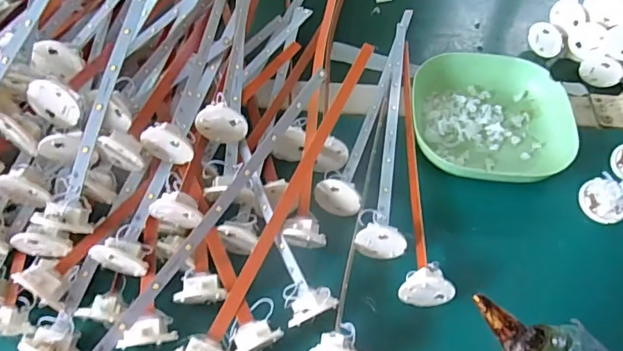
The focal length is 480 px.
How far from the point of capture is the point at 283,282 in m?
0.345

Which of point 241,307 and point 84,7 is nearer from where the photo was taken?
point 241,307

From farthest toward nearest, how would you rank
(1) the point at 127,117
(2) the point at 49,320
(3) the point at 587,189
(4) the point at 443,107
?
(4) the point at 443,107, (3) the point at 587,189, (1) the point at 127,117, (2) the point at 49,320

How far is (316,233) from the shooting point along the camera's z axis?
363 millimetres

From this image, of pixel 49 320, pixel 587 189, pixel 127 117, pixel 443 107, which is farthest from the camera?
pixel 443 107

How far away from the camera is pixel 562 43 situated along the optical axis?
1.677ft

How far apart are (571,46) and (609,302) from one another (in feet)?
0.895

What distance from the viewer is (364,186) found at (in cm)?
40.8

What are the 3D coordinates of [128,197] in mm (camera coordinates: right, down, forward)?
(-139, 17, 365)

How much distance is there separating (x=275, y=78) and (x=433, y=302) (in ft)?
0.847

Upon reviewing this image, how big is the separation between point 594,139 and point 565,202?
0.087m

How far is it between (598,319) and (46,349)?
0.395 m

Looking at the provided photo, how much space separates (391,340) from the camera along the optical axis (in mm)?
347

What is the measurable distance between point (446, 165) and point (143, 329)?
10.75 inches

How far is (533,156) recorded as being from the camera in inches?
17.27

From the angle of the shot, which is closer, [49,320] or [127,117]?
[49,320]

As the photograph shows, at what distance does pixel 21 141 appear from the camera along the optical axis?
0.353 metres

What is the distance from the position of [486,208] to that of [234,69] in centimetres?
24.9

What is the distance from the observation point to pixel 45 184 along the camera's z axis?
345 mm

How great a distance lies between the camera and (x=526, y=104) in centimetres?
47.6

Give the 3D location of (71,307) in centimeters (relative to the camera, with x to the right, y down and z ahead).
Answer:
(-16.5, 9.1, 33.1)

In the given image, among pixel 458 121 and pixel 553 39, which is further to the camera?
pixel 553 39

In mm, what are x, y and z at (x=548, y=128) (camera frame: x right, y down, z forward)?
(221, -44, 448)
